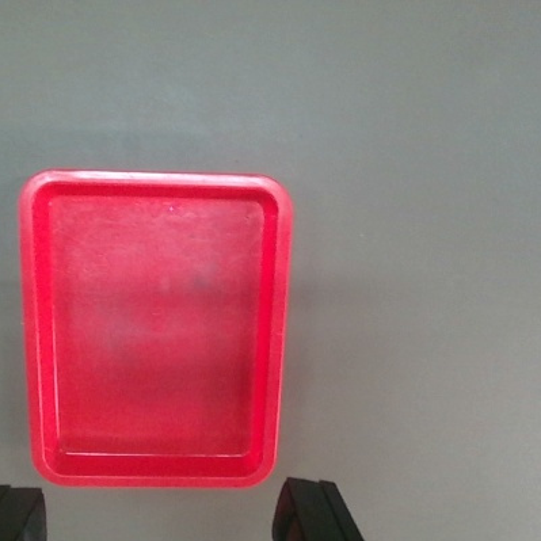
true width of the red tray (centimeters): 26.5
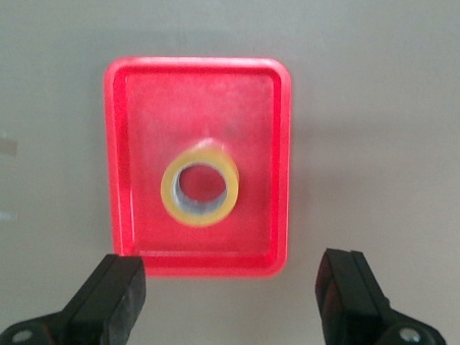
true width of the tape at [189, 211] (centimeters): 11.1
